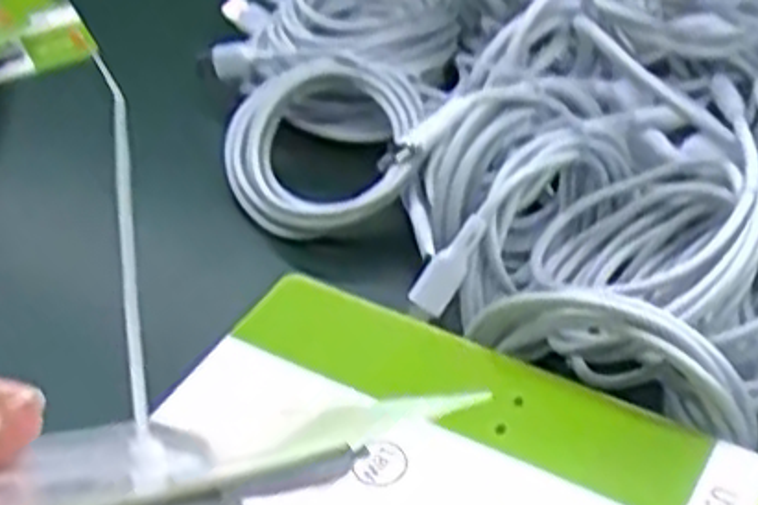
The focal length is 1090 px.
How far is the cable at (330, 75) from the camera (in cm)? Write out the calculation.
Endpoints: (224, 164), (419, 164)
Real span ≈ 7.7 cm
Span in pixels = 419 − 224 = 195 px
Distance = focal length × real span / span in pixels = 1090 × 7.7 / 195 = 43.0 cm
